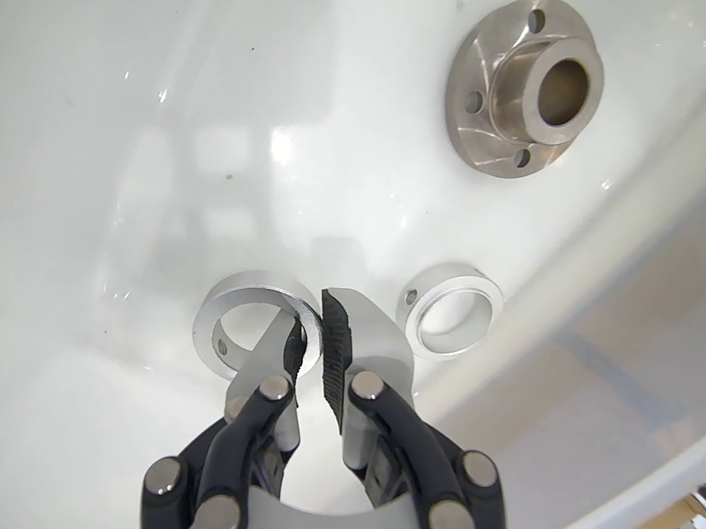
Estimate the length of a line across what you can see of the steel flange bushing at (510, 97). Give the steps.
Physical span ≈ 6.1 cm
Edges: (456, 152), (586, 22)
Span in pixels = √((586 - 456)² + (152 - 22)²) = 184 px
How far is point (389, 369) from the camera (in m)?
0.10
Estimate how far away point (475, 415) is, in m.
0.19
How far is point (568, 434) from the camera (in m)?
0.15
